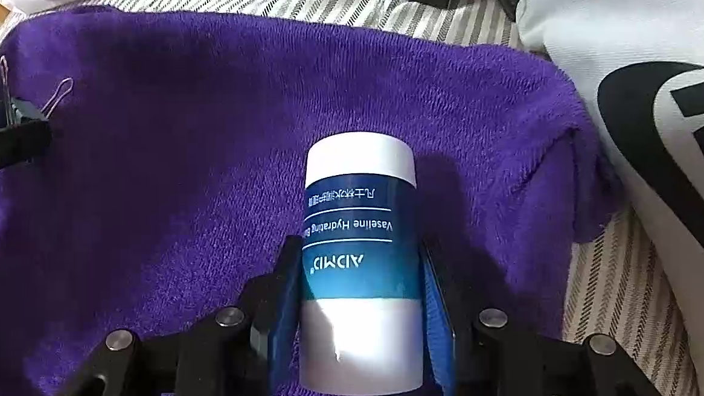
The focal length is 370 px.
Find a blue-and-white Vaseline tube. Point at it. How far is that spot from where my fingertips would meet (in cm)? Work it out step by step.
Where the fingertips would meet: pixel (365, 255), depth ≈ 12.9 cm
Blue-and-white Vaseline tube: pixel (361, 312), depth ≈ 8.8 cm
Ahead = object depth − fingertip depth = 8.8 − 12.9 = -4.1 cm
Right of the fingertips ≈ -0.1 cm
Down from the fingertips ≈ 0.4 cm
Distance = √(ahead² + right² + down²) = √((-4.1)² + (-0.1)² + 0.4²) = 4.1 cm
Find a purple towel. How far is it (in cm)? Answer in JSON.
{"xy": [167, 188], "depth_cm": 14.2}
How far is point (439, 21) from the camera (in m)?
0.185
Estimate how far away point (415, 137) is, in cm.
14.0
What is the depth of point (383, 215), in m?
0.101
